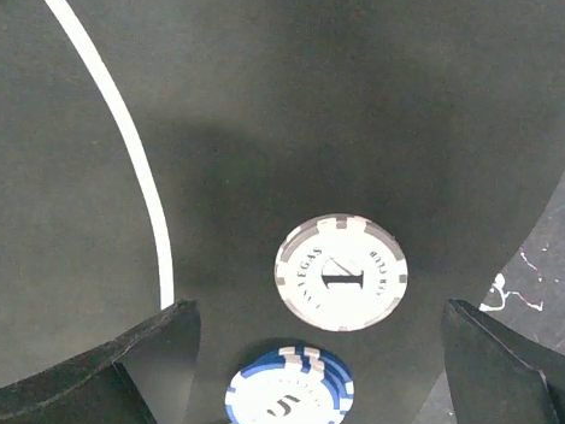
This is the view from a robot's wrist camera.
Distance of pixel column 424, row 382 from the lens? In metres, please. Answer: 0.184 metres
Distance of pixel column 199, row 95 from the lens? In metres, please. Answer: 0.144 metres
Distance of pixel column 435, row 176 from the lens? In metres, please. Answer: 0.149 metres
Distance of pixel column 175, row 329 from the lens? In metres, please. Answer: 0.126 metres
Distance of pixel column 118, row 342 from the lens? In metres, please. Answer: 0.110 metres
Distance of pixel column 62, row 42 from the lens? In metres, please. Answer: 0.141 metres
